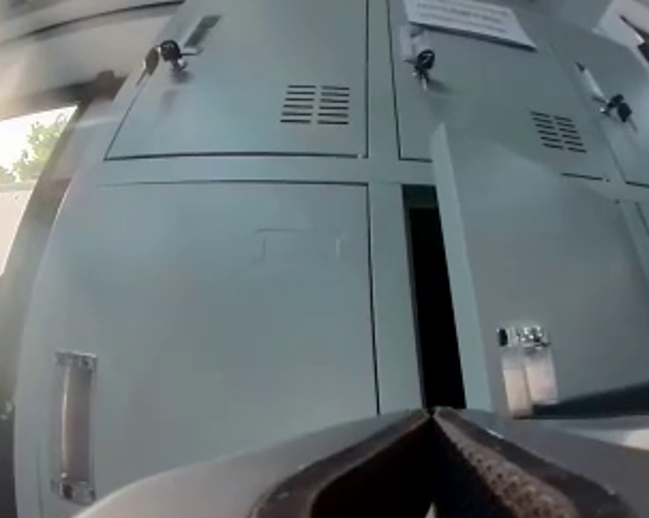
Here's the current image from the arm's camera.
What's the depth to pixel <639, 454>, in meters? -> 0.047 meters.
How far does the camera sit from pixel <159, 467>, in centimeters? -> 19.7 centimeters.
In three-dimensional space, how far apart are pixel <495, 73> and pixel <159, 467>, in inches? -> 21.2 inches.
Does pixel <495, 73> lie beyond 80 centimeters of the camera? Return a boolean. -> False
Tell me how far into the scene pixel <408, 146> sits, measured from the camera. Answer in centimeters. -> 30.0 centimeters.
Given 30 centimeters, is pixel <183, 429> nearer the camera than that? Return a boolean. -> True
